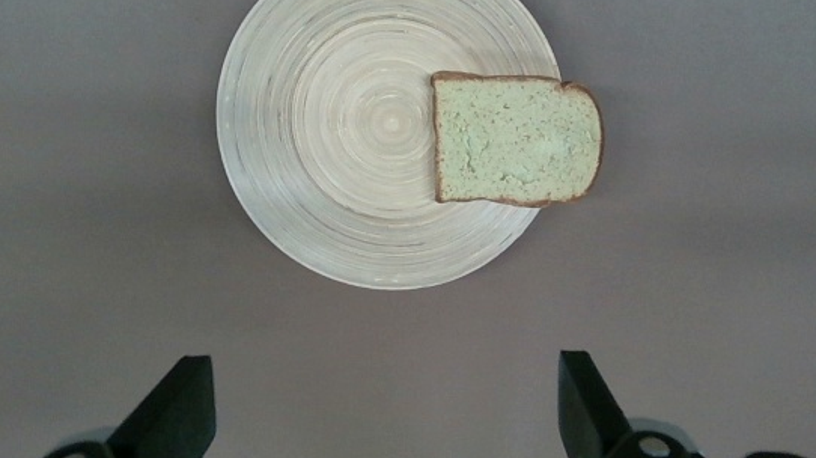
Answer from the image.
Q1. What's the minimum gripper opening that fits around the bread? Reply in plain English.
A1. Best guess: 13.9 cm.

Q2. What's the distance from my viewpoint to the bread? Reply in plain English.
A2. About 48.9 cm.

